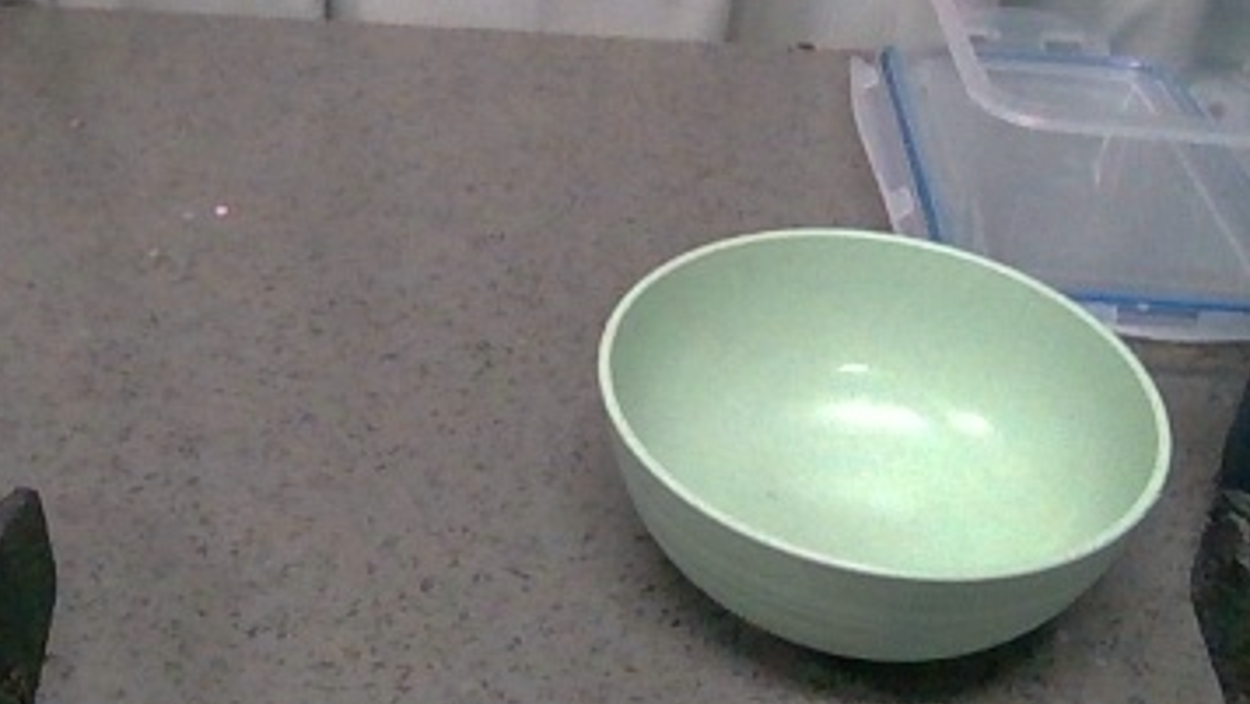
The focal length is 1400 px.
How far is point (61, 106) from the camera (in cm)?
60.8
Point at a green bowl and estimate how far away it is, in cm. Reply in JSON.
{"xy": [887, 443], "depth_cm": 39.6}
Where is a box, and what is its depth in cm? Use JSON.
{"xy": [1066, 152], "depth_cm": 43.8}
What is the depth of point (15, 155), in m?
0.569
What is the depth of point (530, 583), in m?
0.361
